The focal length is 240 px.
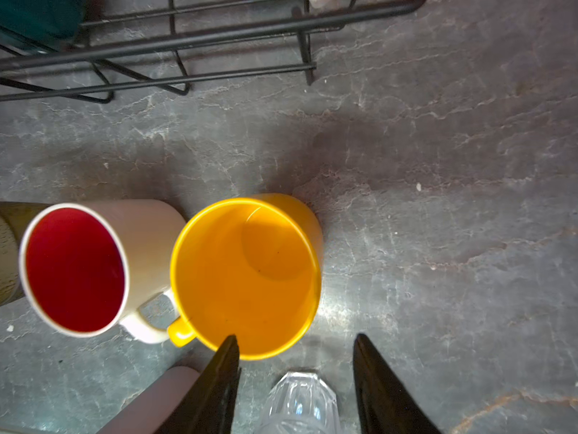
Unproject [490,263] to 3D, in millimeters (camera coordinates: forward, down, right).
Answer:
(197, 35, 165)

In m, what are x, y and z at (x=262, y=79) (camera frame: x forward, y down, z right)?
(0.211, -0.113, -0.023)

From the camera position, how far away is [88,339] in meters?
0.269

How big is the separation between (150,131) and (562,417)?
0.426m

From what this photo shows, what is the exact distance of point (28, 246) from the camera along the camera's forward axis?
16.7 cm

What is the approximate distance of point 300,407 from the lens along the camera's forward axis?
0.650 ft

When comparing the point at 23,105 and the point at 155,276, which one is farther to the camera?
the point at 23,105

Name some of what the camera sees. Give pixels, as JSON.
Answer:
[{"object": "yellow mug", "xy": [246, 277]}]

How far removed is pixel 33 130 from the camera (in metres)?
0.253

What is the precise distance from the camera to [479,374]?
20.7cm

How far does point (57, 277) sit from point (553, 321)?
1.263ft

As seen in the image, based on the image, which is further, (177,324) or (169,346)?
(169,346)

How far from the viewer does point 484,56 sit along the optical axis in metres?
0.182

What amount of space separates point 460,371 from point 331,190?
18.3 centimetres

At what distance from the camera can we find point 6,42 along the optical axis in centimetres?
19.2

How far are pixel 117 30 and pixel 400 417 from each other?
326mm

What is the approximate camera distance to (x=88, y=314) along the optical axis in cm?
18.0

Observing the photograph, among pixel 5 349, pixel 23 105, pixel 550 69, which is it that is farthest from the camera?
pixel 5 349
